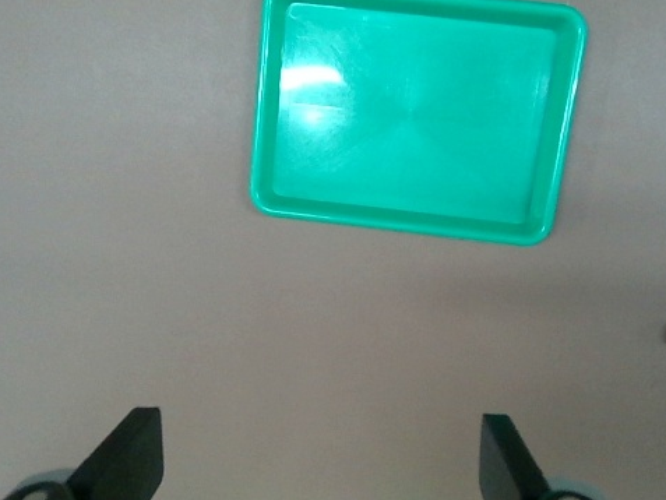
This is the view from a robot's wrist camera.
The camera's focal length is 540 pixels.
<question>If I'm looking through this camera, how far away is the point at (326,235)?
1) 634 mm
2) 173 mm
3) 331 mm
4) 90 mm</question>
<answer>1)</answer>
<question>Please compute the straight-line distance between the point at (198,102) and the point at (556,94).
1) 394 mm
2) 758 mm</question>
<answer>1)</answer>
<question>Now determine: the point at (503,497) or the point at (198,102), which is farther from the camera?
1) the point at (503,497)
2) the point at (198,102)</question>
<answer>2)</answer>
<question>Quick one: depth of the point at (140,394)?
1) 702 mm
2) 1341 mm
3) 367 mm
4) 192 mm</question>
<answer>1)</answer>
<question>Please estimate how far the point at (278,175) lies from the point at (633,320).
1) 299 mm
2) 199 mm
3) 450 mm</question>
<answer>3)</answer>
